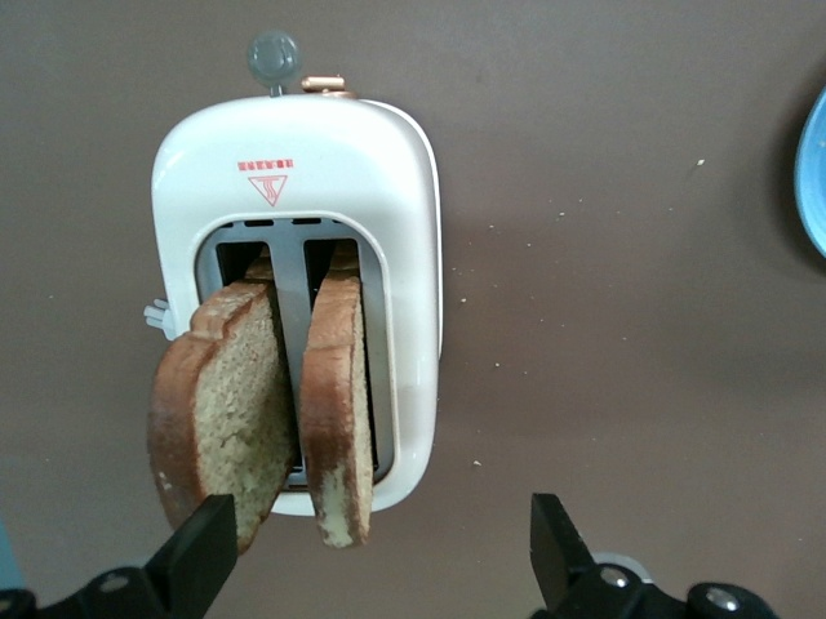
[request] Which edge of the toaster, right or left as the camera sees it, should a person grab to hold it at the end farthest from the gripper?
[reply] left
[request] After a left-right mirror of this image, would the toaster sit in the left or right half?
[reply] right
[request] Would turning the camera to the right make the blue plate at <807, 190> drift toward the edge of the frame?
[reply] no
